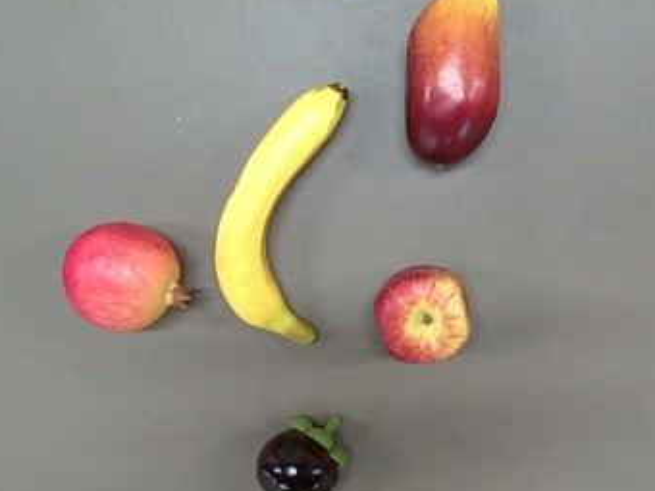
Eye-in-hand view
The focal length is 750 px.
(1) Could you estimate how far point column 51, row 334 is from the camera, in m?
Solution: about 0.591 m
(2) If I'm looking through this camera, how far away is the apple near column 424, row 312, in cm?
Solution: about 50.8 cm
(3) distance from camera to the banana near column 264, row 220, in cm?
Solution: about 53.6 cm
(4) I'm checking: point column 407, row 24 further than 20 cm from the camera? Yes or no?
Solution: yes
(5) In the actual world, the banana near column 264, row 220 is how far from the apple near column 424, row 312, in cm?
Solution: about 13.0 cm
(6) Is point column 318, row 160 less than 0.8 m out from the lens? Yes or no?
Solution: yes
